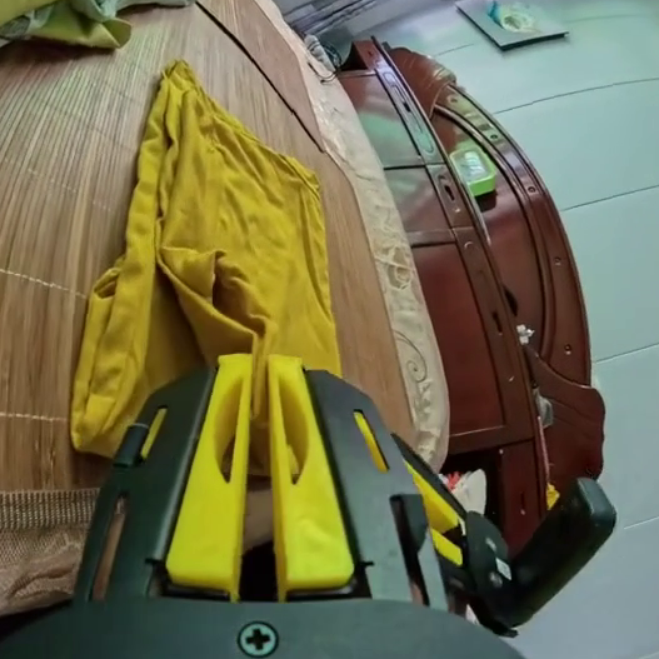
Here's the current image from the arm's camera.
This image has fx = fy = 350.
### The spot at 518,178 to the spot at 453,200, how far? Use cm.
40.9

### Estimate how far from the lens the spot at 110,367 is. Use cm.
16.7

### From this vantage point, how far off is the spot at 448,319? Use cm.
118.8

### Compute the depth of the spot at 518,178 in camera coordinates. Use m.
1.423

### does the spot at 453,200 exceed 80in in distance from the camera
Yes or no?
no

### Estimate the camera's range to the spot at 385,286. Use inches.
42.8

